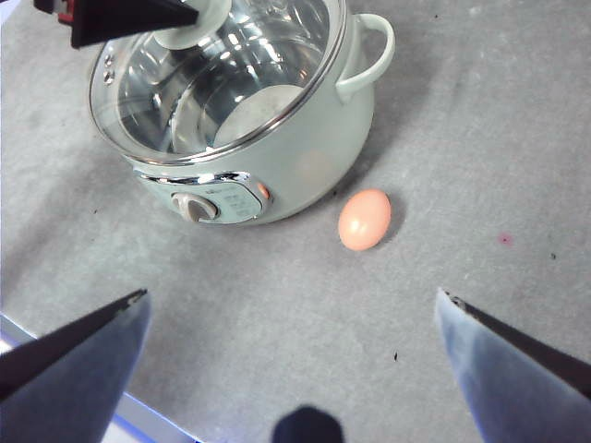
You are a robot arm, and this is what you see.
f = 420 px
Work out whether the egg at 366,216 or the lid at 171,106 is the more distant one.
the lid
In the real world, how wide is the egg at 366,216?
approx. 4.4 centimeters
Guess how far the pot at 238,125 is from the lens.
approx. 45.8 centimeters
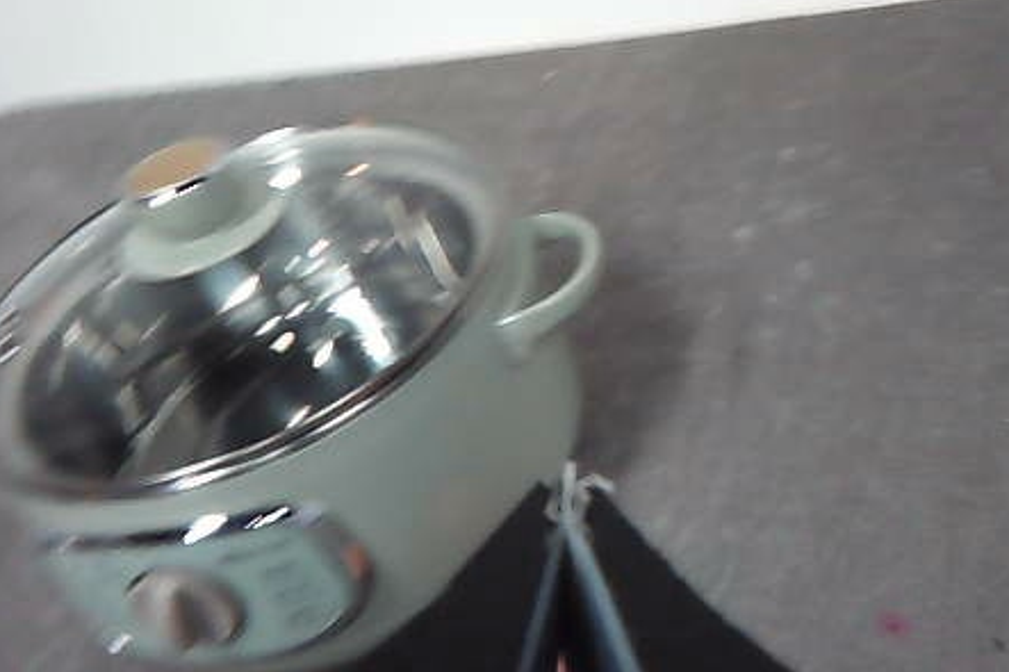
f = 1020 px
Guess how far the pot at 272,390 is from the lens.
approx. 53.4 centimeters
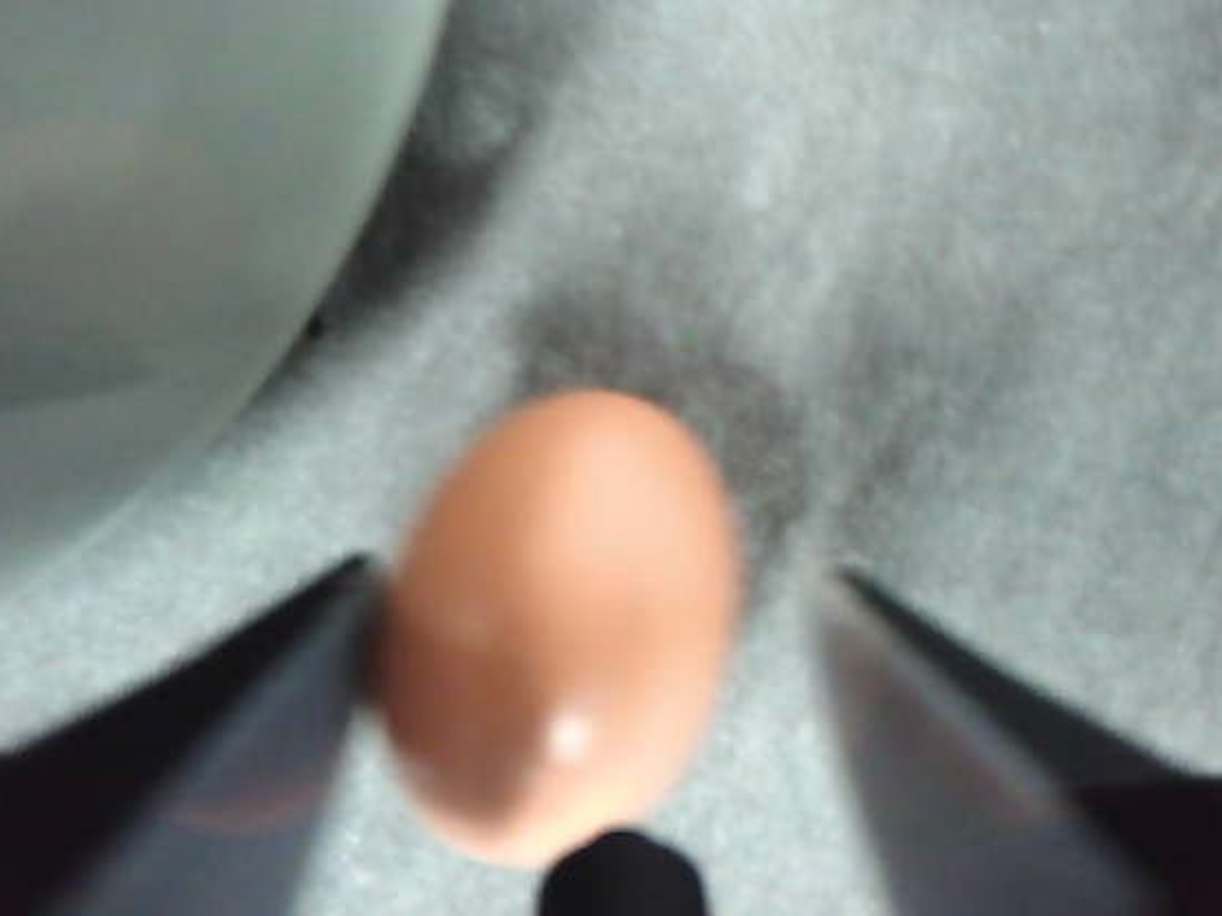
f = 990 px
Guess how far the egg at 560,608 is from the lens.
approx. 11.1 centimeters
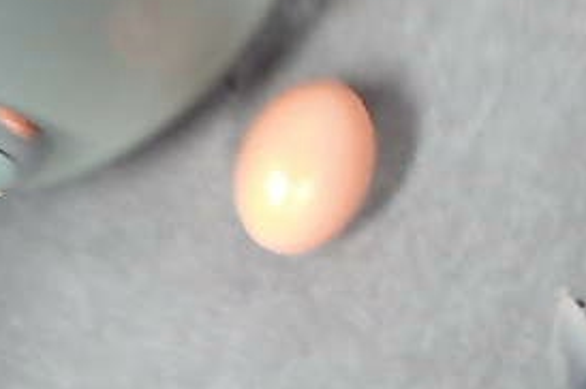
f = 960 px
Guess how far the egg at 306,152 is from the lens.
approx. 30.3 centimeters
